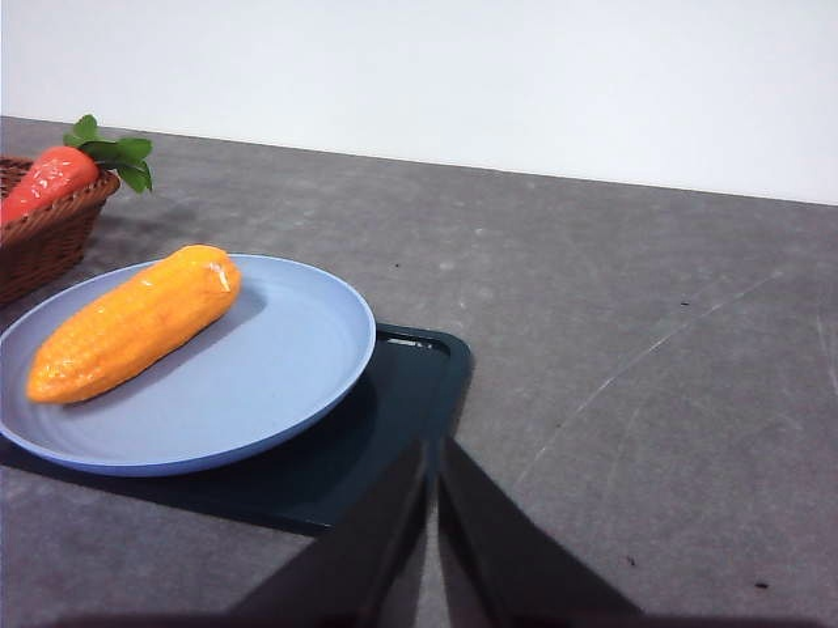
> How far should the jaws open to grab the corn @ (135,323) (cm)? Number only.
4.6
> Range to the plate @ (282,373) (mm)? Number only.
342
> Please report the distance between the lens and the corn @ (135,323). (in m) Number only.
0.313
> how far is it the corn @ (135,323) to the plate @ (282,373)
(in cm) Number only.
8.1
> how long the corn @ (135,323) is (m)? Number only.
0.131
